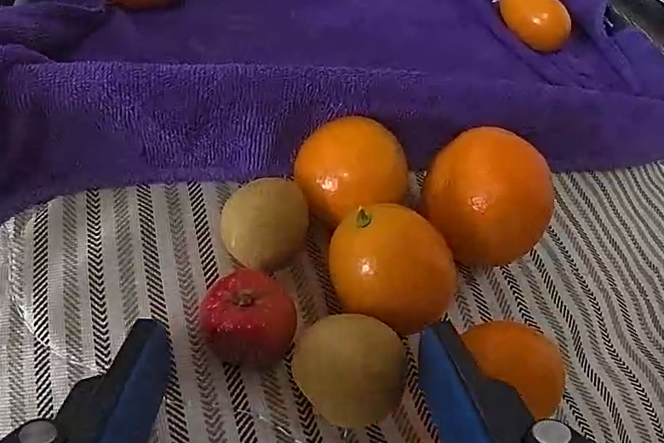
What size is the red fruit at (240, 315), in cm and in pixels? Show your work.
Real size ≈ 2.3 cm
Endpoints: (200, 304), (296, 331)
Size in the image = √((296 - 200)² + (331 - 304)²) = 100 px
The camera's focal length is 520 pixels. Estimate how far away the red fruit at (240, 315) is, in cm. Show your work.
Distance = focal length × real size / size in the image = 520 × 2.3 / 100 = 12.0 cm
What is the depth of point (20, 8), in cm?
14.8
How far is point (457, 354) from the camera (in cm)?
9.7
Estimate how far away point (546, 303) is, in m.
0.157
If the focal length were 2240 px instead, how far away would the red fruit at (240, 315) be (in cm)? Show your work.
Distance = focal length × real size / size in the image = 2240 × 2.3 / 100 = 51.5 cm
